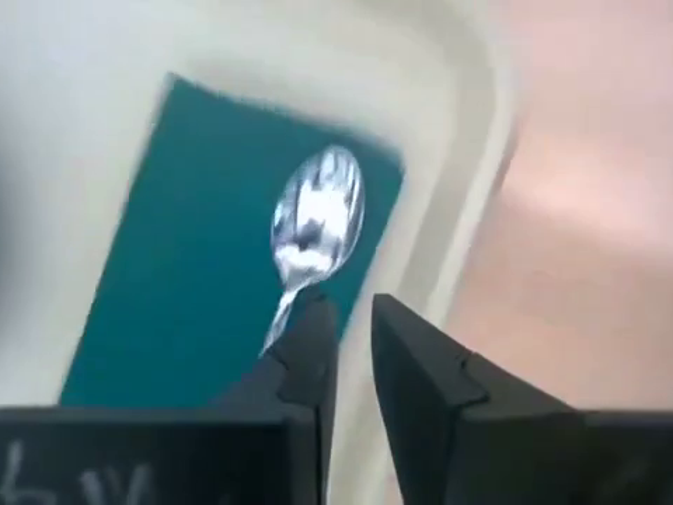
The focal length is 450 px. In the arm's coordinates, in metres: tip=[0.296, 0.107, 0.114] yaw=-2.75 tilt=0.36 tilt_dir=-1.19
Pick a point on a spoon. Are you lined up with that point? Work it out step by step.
Spoon: at (318, 211)
Where the gripper would land: (326, 290)
Error right in the image ≈ -0.004 m
Error up in the image ≈ 0.038 m
Image right, in the arm's axes = (cos(yaw), sin(yaw)) = (cos(-2.75), sin(-2.75)) = (-0.924, -0.382)
Image up, in the arm's axes = (-sin(yaw), cos(yaw)) = (0.382, -0.924)
Move = error right · image right + error up · image up = -0.004 · (-0.924, -0.382) + 0.038 · (0.382, -0.924) = (0.018, -0.034) m
Target = tip + move = (0.296, 0.107) + (0.018, -0.034) = (0.314, 0.073) m
Distance to move = √(0.018² + (-0.034)²) = 0.038 m
Lined up (within 0.02 m)? 0.038 ≥ 0.02, so no
